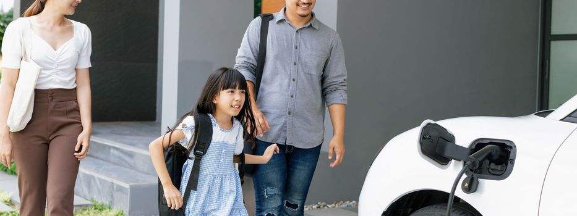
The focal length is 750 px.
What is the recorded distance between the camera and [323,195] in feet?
20.7

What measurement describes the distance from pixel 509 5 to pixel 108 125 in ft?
17.7

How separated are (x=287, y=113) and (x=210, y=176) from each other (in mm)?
587

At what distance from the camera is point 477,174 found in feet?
9.24

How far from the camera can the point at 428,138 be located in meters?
2.91

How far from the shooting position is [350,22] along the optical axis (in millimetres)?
6172

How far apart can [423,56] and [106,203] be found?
308 cm

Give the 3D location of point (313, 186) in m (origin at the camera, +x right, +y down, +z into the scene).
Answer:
(0.21, 0.66, 6.27)

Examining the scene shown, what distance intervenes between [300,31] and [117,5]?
6.95m

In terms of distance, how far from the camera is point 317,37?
395cm

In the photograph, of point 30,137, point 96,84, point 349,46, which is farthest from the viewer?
point 96,84

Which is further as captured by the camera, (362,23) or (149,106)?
(149,106)

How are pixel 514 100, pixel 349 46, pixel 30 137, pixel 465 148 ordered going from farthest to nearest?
pixel 514 100 → pixel 349 46 → pixel 30 137 → pixel 465 148

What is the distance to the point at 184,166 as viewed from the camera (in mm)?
3514

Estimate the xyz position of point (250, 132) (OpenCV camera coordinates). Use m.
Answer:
(-0.19, 0.12, 3.71)

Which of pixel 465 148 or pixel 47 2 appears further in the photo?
pixel 47 2

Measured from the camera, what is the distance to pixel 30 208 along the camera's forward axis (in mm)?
3883

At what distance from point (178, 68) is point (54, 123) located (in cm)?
325

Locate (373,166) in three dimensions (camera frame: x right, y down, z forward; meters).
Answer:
(0.39, 0.27, 3.38)

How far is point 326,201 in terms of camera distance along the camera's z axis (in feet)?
20.8

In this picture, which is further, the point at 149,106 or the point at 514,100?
the point at 149,106

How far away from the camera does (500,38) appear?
24.2 feet

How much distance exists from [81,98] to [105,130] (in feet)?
17.8
